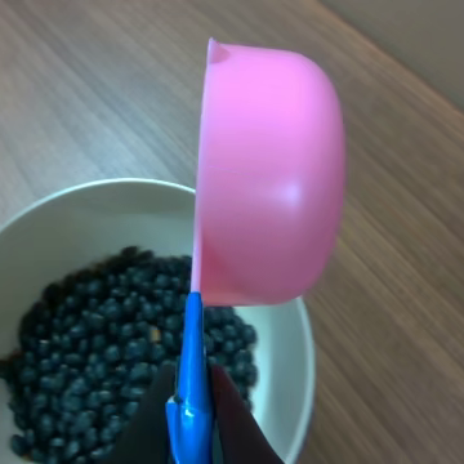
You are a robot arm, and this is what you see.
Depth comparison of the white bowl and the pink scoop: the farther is the white bowl.
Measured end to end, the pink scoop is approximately 0.070 m.
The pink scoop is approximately 0.037 m in width.
